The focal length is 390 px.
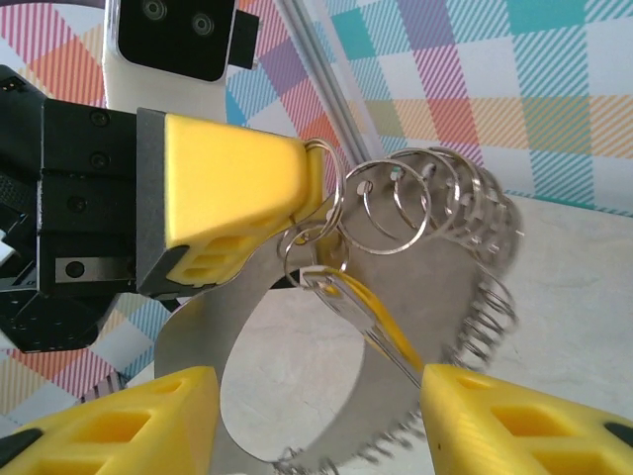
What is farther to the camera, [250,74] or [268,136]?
[250,74]

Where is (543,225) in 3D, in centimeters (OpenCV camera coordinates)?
(34.5, -2.0, 57.5)

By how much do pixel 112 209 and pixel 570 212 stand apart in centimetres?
62.9

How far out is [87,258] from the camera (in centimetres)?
13.8

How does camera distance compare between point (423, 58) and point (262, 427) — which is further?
point (423, 58)

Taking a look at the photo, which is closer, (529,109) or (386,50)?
(529,109)

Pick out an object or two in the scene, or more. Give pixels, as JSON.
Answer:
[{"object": "keyring", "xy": [480, 328]}, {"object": "small key", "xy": [381, 321]}]

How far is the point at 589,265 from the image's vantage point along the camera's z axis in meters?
0.493

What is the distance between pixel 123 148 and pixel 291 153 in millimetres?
79

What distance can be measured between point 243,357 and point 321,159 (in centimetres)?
61.3

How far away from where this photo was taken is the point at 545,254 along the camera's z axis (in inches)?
21.10

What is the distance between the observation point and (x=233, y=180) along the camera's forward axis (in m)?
0.093

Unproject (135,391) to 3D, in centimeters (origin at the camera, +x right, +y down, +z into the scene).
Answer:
(-3.6, 3.1, 7.8)

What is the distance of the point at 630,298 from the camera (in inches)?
17.35

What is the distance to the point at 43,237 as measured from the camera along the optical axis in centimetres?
13.0

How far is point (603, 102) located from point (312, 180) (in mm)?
544

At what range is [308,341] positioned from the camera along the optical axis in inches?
24.13

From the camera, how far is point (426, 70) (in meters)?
0.648
